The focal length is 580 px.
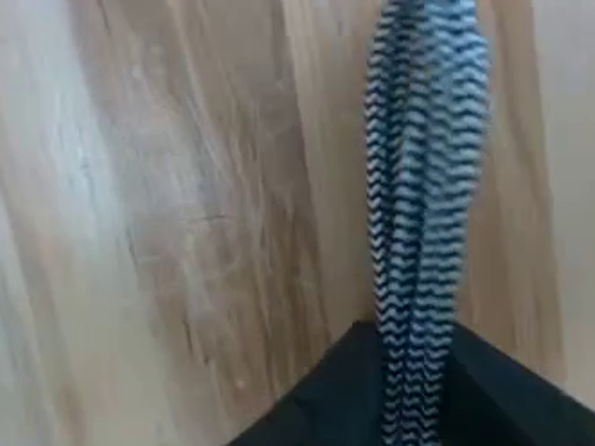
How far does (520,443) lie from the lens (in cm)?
6.0

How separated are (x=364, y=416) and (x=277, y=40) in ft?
0.22

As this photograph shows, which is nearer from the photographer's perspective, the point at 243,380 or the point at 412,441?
the point at 412,441

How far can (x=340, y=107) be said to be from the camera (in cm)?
10.5

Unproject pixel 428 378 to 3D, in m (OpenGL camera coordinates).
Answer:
(0.019, -0.023, -0.084)

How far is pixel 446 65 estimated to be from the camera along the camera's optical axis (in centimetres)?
8.1

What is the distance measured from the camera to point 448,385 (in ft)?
0.28

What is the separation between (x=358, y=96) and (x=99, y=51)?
45mm

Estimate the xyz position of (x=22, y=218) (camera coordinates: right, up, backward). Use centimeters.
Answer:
(-4.8, 0.1, -10.8)

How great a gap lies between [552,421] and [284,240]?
2.29 inches

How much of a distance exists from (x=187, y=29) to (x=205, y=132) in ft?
0.06

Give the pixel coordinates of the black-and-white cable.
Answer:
(416, 173)

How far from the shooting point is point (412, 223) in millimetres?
83

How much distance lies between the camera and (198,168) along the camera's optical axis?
10.7 centimetres

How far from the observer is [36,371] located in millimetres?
111

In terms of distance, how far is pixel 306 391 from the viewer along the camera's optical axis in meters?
0.07

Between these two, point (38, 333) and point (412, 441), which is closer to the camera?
point (412, 441)
